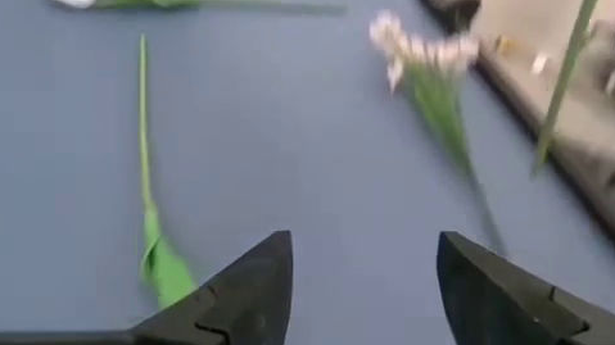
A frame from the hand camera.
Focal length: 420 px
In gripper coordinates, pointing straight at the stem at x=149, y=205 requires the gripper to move down.
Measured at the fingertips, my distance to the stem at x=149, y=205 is 0.221 m.
